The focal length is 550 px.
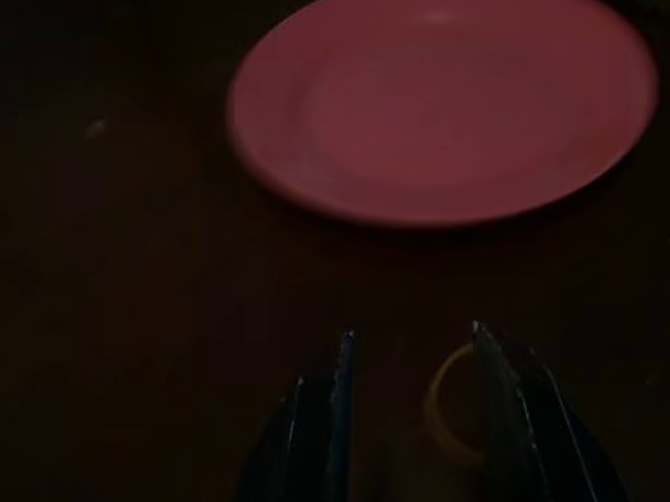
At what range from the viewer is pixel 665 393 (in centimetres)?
16.7

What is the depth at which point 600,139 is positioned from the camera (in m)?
0.230

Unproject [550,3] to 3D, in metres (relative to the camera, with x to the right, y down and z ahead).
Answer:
(0.115, -0.132, 0.292)

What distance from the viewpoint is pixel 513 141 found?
0.249 meters

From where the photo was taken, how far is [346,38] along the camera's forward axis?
1.029 ft

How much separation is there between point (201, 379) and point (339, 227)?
8.5cm

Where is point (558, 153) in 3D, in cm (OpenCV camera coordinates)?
(9.8, -4.3, 23.6)

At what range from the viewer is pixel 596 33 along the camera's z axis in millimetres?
271

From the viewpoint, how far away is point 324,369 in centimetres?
8.8

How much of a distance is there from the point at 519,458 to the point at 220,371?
0.145 meters

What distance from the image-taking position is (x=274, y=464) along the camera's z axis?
0.072 metres

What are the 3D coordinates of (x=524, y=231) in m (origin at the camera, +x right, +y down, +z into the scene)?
(0.078, -0.008, 0.221)

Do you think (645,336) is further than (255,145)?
No

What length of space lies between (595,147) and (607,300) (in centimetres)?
7.0

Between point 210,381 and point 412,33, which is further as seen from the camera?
point 412,33

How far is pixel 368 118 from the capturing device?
0.276m

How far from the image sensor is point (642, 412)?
164 mm

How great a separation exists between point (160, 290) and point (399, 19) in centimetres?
20.3

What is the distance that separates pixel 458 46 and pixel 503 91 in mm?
45

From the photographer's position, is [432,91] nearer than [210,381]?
No

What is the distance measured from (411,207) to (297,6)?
0.219 meters
